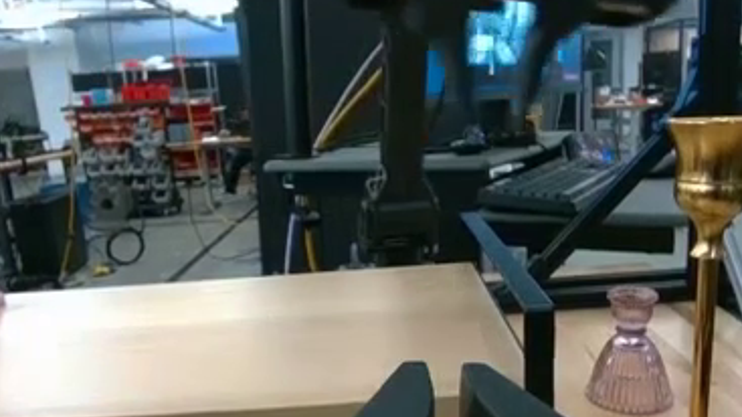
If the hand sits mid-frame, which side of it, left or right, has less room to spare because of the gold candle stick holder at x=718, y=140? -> Right
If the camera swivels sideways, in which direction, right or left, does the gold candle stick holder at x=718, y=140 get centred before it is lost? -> Right
